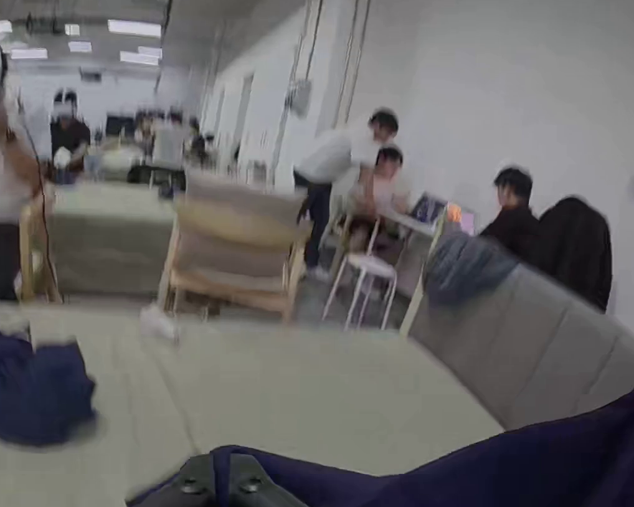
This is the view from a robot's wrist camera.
In this image, the depth of point (417, 435) is roughly 2.3 ft.
Relative to the camera, point (268, 292) sits at a depth of 4.6 ft.
Of the two, point (469, 398) and point (319, 55), the farther is point (319, 55).
When point (296, 169) and point (397, 370) are compared by distance to the camera, the closer is point (397, 370).
The photo places point (367, 326) at a depth of 8.1 ft.
Measured point to point, point (397, 370) and point (417, 435) are 0.9 ft apart.
